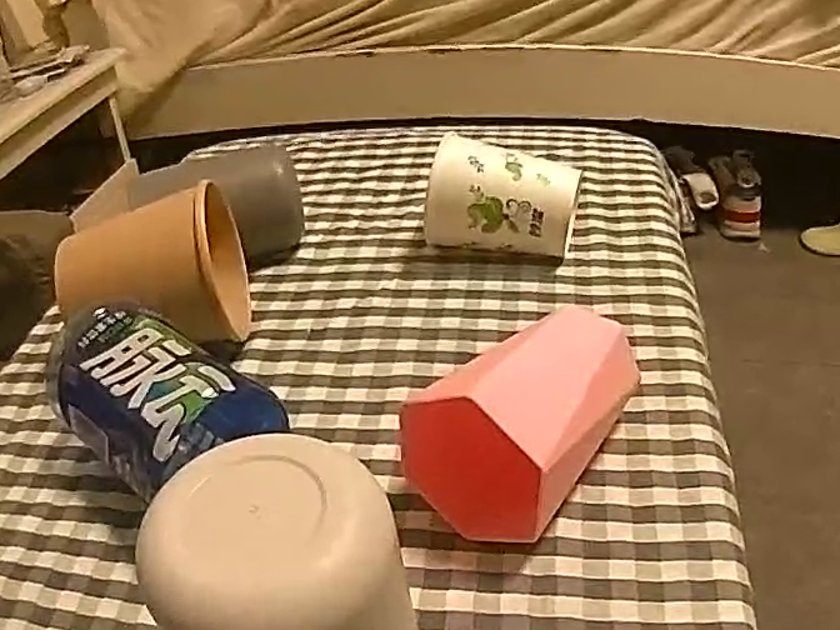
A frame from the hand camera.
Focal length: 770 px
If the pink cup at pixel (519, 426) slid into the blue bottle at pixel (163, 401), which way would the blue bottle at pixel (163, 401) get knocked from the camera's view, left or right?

left

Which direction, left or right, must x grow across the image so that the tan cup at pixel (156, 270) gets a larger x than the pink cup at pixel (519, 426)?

left

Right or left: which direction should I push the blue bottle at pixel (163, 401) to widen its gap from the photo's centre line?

left

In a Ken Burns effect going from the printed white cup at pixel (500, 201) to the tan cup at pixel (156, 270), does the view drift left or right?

left

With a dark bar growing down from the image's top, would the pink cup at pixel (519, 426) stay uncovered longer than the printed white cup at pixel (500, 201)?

yes

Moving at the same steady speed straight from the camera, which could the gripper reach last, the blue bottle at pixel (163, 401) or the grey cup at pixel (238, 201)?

the grey cup

